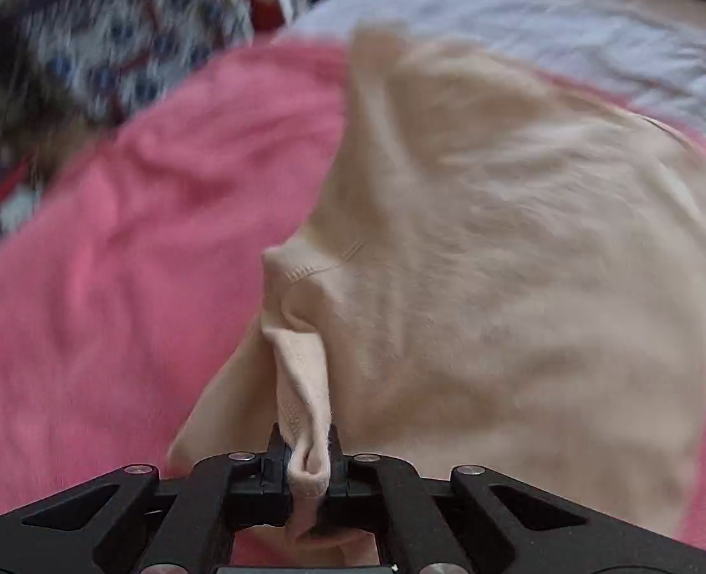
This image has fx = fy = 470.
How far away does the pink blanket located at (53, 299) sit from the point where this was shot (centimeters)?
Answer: around 21.8 centimeters
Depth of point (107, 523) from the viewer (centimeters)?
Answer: around 6.0 centimeters
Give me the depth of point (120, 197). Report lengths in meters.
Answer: around 0.263 meters
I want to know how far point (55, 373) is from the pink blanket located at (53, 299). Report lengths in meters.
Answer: around 0.048 meters
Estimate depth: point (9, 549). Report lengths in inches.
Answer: around 1.8 inches
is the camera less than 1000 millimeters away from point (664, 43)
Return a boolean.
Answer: true
